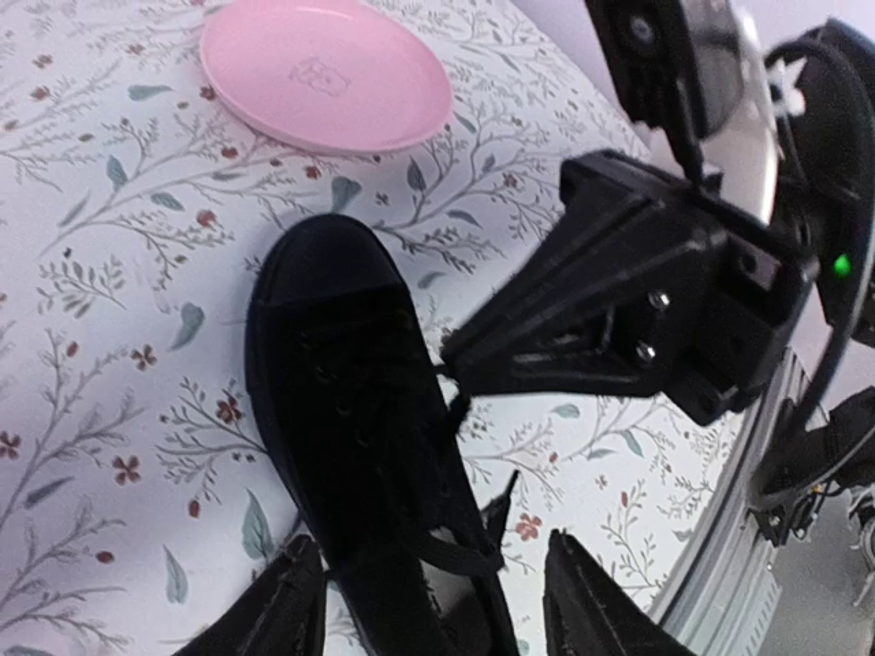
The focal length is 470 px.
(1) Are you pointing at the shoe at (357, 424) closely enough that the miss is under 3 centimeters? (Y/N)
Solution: N
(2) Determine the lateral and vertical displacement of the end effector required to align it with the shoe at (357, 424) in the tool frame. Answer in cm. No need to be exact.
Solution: left 3 centimeters, down 3 centimeters
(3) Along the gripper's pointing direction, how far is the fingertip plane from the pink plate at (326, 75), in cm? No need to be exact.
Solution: roughly 31 centimeters
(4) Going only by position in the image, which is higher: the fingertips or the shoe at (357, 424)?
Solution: the shoe at (357, 424)
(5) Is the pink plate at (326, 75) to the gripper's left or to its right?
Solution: left
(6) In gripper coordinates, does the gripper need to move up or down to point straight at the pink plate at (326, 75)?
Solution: up
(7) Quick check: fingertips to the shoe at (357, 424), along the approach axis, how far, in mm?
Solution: roughly 88 millimeters
